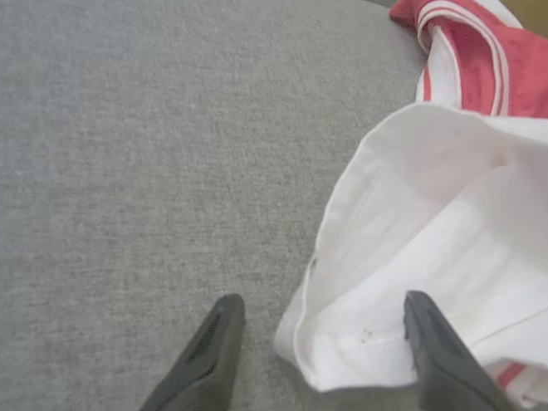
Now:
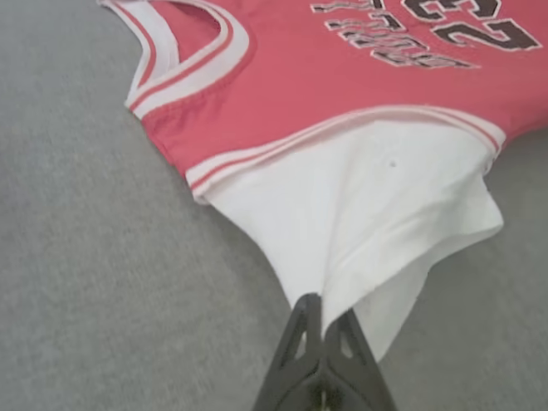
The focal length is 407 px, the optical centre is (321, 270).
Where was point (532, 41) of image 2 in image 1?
out of view
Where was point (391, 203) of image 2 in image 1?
moved
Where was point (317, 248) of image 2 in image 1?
moved
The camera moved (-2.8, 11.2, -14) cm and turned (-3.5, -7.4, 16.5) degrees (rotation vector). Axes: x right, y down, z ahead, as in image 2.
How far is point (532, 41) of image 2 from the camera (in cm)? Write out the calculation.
Same point in image 1: out of view, so can't triangulate
Depth by eye ≈ 29.9 cm
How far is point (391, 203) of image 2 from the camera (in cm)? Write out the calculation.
Same point in image 1: it moved, so can't triangulate
Depth by eye ≈ 13.9 cm
